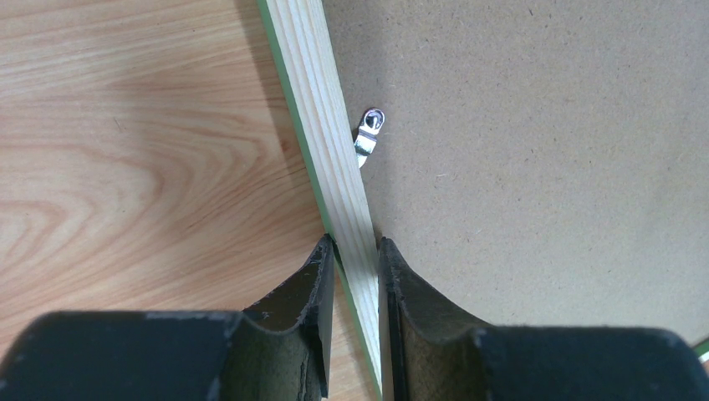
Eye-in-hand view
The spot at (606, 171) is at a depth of 19 centimetres.
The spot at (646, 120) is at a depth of 18 centimetres.
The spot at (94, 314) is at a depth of 3 centimetres.
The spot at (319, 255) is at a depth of 12 centimetres.
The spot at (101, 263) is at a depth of 13 centimetres.
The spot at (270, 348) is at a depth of 4 centimetres.
